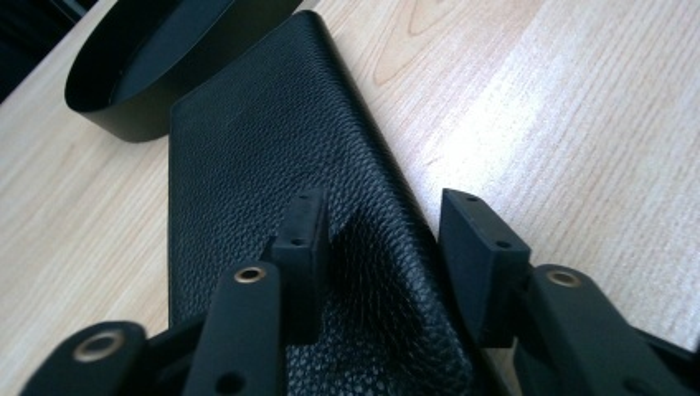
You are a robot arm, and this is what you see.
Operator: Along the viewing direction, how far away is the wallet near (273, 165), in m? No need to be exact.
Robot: Approx. 0.13 metres
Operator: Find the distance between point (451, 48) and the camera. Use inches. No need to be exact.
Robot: Approx. 6 inches
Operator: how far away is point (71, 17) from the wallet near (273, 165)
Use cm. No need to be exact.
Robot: Approx. 167 centimetres
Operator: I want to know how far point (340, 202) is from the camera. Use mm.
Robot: Approx. 104 millimetres
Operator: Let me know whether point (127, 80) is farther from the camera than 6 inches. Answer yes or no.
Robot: Yes
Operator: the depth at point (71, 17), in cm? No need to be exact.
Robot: Approx. 131 centimetres
